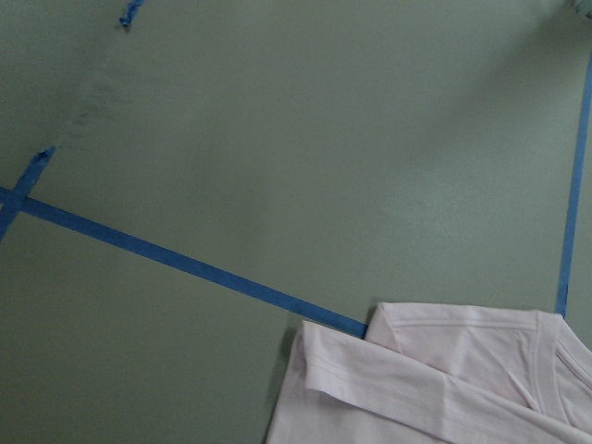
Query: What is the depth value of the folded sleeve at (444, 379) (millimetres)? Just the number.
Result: 304
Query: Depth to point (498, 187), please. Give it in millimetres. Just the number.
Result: 361
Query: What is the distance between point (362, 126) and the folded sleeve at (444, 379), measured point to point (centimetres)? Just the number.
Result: 20.0
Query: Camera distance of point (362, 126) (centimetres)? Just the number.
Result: 34.4
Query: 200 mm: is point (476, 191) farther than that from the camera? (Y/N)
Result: Y
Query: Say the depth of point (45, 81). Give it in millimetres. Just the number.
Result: 295
